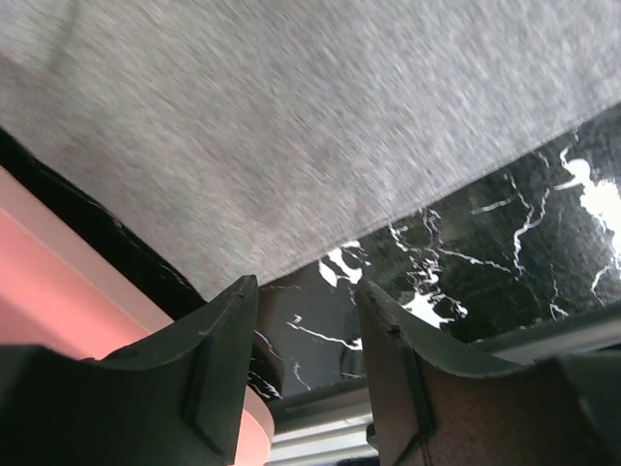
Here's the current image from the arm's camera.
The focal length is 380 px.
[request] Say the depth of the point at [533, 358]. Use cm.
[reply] about 21.3 centimetres
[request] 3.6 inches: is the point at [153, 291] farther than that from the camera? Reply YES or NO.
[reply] YES
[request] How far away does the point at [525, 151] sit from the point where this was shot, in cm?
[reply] about 14.0 centimetres
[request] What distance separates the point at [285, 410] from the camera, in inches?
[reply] about 11.2 inches
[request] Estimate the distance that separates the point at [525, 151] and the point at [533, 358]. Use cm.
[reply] about 13.3 centimetres
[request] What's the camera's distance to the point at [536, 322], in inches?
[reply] about 7.6 inches
